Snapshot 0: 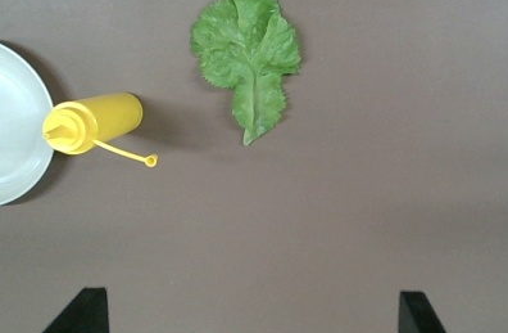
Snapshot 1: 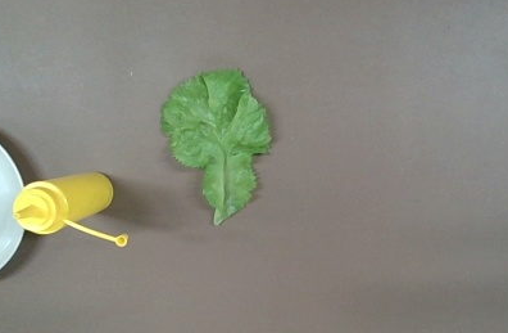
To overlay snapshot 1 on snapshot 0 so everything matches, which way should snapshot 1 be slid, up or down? Up.
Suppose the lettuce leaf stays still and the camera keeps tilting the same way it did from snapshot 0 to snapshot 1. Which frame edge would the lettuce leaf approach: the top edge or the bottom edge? The bottom edge.
